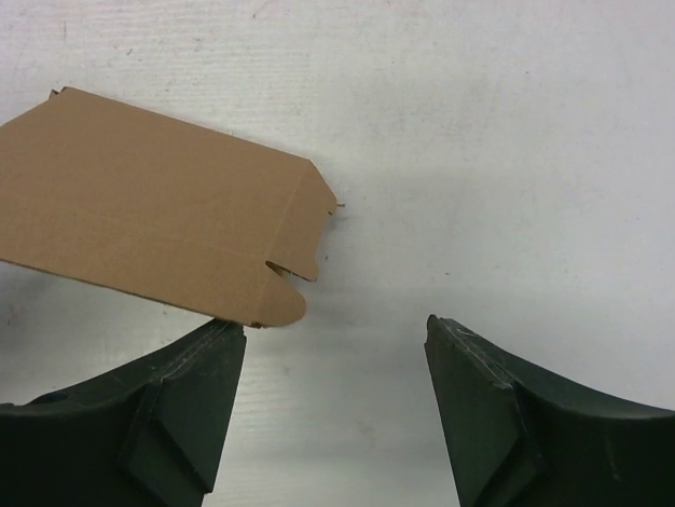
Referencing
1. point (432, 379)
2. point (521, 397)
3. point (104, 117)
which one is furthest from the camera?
point (104, 117)

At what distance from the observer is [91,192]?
15.6 centimetres

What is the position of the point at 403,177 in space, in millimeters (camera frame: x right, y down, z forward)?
(37, -42, 236)

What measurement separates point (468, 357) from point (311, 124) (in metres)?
0.170

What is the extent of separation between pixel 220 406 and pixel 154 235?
0.065 metres

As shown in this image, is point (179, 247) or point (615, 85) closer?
point (179, 247)

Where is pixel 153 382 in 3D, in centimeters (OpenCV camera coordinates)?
(-3.5, 2.5, 8.1)

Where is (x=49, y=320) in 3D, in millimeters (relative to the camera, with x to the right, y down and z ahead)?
(-153, 36, 222)

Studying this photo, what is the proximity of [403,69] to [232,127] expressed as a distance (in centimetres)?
10.1

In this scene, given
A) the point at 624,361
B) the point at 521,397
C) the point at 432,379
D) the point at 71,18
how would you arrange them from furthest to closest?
the point at 624,361, the point at 71,18, the point at 432,379, the point at 521,397

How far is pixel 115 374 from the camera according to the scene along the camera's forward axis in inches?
3.41

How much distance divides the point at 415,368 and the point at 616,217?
0.480 ft

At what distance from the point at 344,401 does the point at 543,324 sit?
0.121 m

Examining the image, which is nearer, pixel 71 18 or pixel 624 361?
pixel 71 18

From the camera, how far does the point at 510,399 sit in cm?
7.6

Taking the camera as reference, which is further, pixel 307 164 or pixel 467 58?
pixel 467 58

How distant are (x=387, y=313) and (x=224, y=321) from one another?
0.397 ft

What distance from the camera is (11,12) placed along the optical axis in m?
0.222

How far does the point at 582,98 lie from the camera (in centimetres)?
24.5

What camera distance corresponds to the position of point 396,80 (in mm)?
237

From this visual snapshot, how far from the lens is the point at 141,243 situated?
0.144 m

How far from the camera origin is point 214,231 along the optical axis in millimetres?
158

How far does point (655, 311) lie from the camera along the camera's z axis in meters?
0.247
